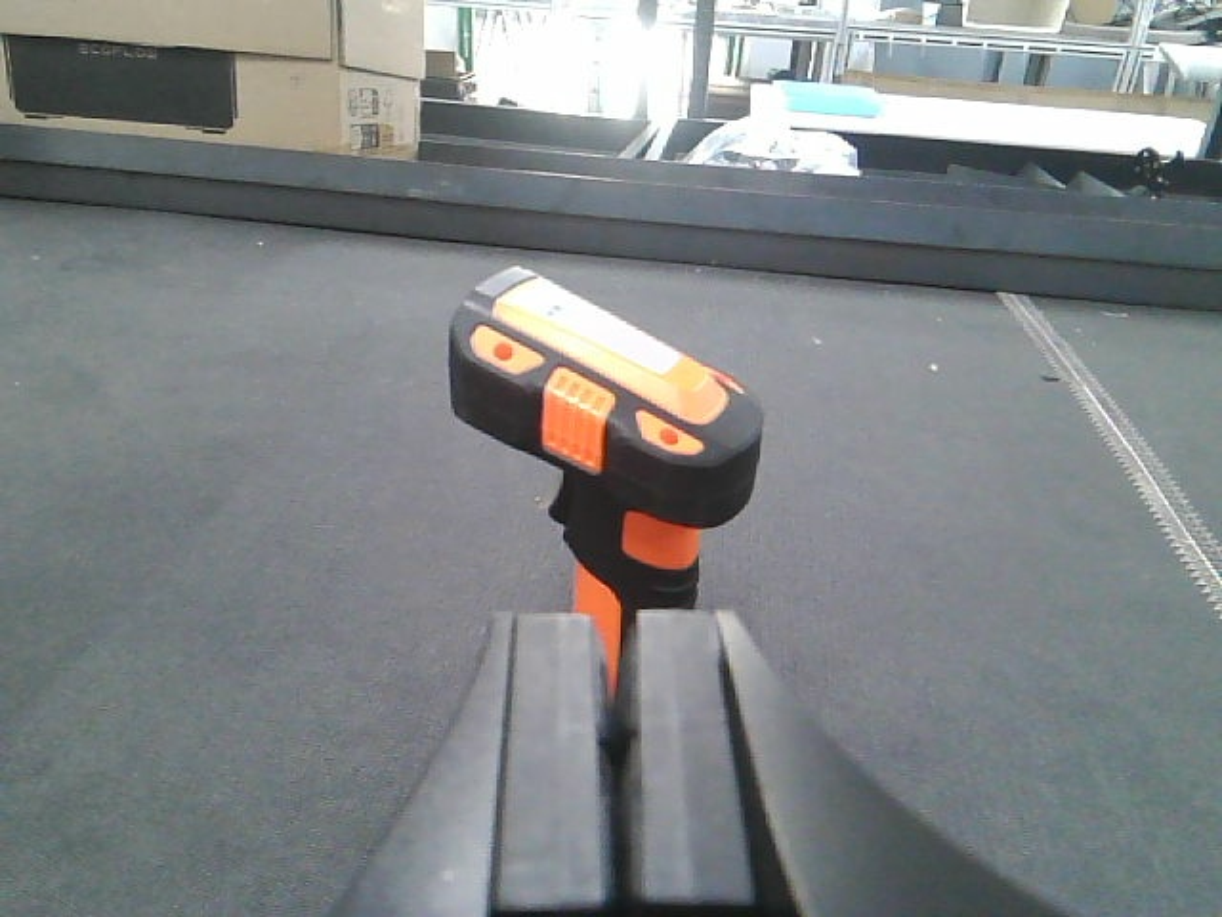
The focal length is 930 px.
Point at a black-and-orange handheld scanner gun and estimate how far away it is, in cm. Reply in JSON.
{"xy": [652, 434], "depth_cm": 28.3}
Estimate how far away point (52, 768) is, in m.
0.359
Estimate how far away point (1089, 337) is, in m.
0.823
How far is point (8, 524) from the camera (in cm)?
50.1
